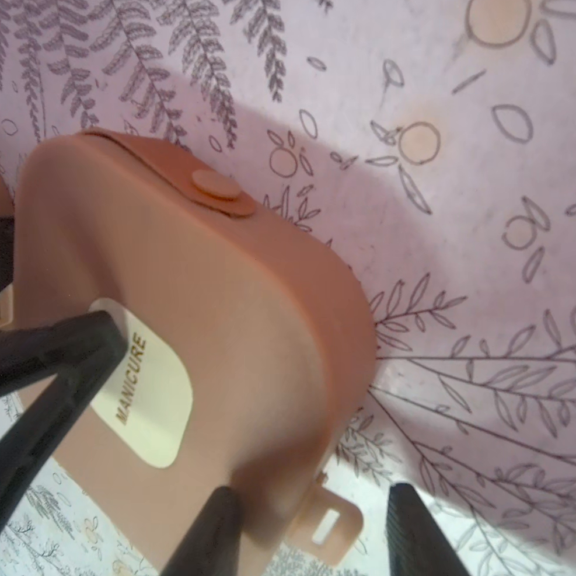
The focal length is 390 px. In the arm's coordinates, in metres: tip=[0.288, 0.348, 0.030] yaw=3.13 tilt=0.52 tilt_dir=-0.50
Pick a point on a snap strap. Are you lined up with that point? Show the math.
Snap strap: pixel (216, 199)
Going straight down, the gripper lands at: (346, 464)
Error right in the image ≈ -0.027 m
Error up in the image ≈ 0.069 m
Image right, in the arm's axes = (cos(yaw), sin(yaw)) = (cos(3.13), sin(3.13)) = (-1.000, 0.012)
Image up, in the arm's axes = (-sin(yaw), cos(yaw)) = (-0.012, -1.000)
Move = error right × image right + error up × image up = -0.027 × (-1.000, 0.012) + 0.069 × (-0.012, -1.000) = (0.026, -0.069) m
Target = tip + move = (0.288, 0.348) + (0.026, -0.069) = (0.314, 0.279) m
Length of the move = √(0.026² + (-0.069)²) = 0.074 m
Lined up (within 0.02 m)? 0.074 ≥ 0.02, so no
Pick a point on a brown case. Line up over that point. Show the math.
Brown case: pixel (243, 308)
Going straight down, the gripper lands at: (346, 464)
Error right in the image ≈ -0.013 m
Error up in the image ≈ 0.049 m
Image right, in the arm's axes = (cos(yaw), sin(yaw)) = (cos(3.13), sin(3.13)) = (-1.000, 0.012)
Image up, in the arm's axes = (-sin(yaw), cos(yaw)) = (-0.012, -1.000)
Move = error right × image right + error up × image up = -0.013 × (-1.000, 0.012) + 0.049 × (-0.012, -1.000) = (0.012, -0.049) m
Target = tip + move = (0.288, 0.348) + (0.012, -0.049) = (0.300, 0.299) m
Length of the move = √(0.012² + (-0.049)²) = 0.050 m
Lined up before moving (within 0.02 m)? 0.050 ≥ 0.02, so no
